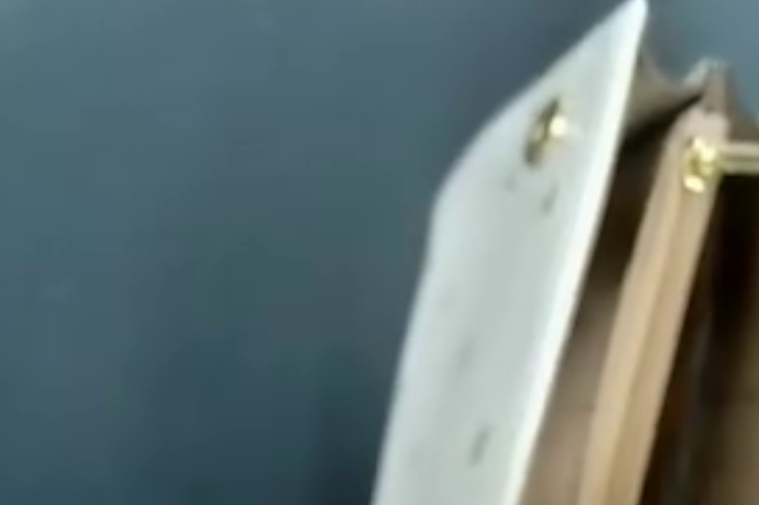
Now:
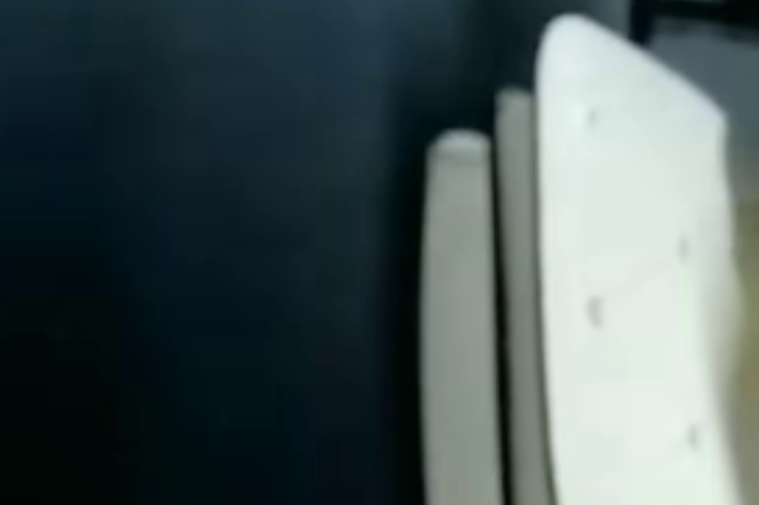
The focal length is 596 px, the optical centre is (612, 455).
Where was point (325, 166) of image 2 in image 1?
[253, 171]
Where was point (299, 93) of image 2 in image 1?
[249, 116]
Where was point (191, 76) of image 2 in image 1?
[173, 111]
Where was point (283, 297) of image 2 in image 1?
[199, 268]
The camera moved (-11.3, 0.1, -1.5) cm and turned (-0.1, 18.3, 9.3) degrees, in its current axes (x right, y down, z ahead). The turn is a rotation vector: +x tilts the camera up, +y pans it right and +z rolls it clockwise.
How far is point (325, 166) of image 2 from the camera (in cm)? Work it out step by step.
In image 1: (253, 171)
Lens distortion: too large to triangulate
Depth ≈ 13.2 cm
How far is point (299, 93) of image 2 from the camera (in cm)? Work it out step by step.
In image 1: (249, 116)
Lens distortion: too large to triangulate
Depth ≈ 12.7 cm
